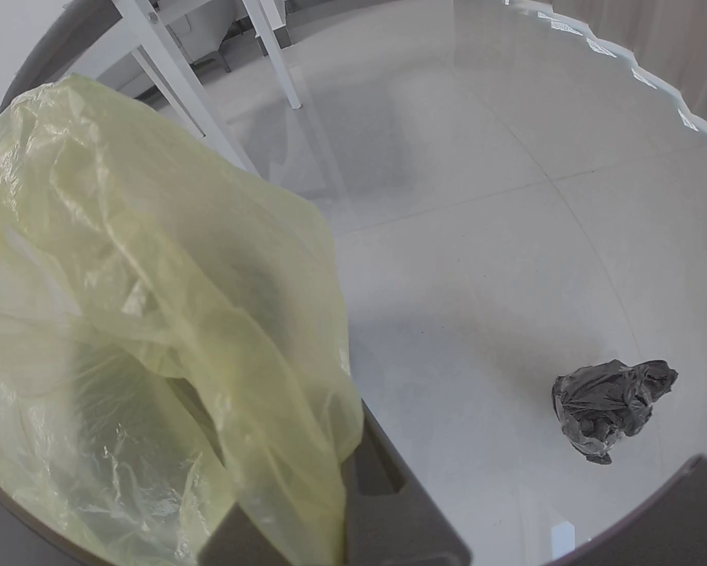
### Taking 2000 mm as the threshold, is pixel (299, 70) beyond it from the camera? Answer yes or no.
No

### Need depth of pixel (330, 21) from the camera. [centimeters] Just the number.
91.7

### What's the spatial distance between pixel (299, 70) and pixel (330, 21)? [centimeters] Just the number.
56.4

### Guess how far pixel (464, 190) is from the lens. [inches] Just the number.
16.7

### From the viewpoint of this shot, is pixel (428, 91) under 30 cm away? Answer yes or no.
No

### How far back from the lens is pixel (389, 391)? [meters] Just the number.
0.335

